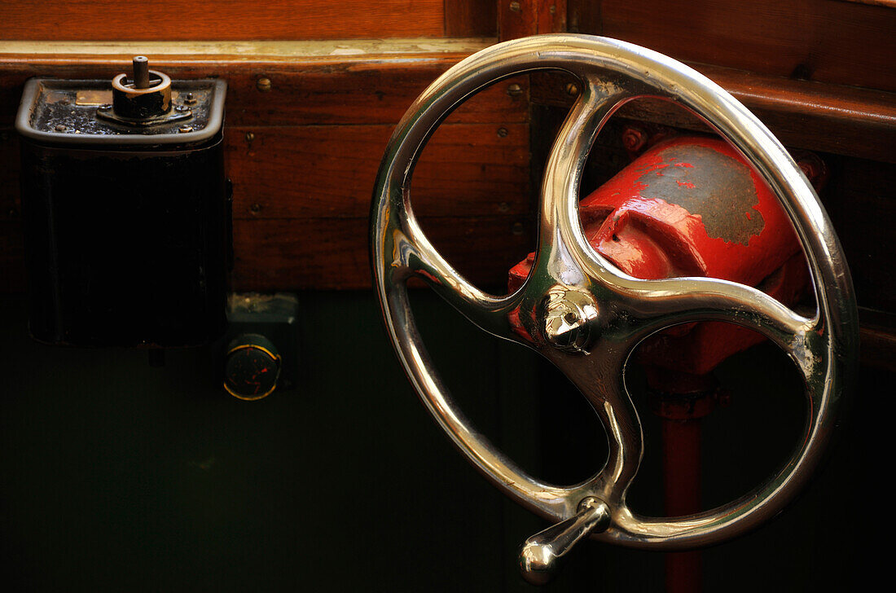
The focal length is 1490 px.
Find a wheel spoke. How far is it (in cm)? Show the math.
Location: (609, 413)
Endpoints: (590, 356), (624, 497)
Size in pixels = √((624 - 590)² + (497 - 356)²) = 145 px
Actual size ≈ 9.9 cm
Depth = focal length · actual size / size in pixels = 1490 · 9.9 / 145 = 101.7 cm
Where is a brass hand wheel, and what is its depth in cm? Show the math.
Location: (608, 298)
Endpoints: (469, 56), (747, 527)
Size in pixels = √((747 - 469)² + (527 - 56)²) = 547 px
Actual size ≈ 36.3 cm
Depth = focal length · actual size / size in pixels = 1490 · 36.3 / 547 = 98.9 cm
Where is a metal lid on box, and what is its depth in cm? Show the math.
Location: (123, 109)
Endpoints: (19, 111), (223, 107)
Size in pixels = √((223 - 19)² + (111 - 107)²) = 204 px
Actual size ≈ 16.6 cm
Depth = focal length · actual size / size in pixels = 1490 · 16.6 / 204 = 121.2 cm
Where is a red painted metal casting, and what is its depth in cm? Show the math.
Location: (693, 239)
Endpoints: (624, 169), (761, 340)
Size in pixels = √((761 - 624)² + (340 - 169)²) = 219 px
Actual size ≈ 16.1 cm
Depth = focal length · actual size / size in pixels = 1490 · 16.1 / 219 = 109.5 cm
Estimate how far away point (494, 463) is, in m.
1.073
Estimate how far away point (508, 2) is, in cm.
130.3
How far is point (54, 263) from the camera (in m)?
1.203
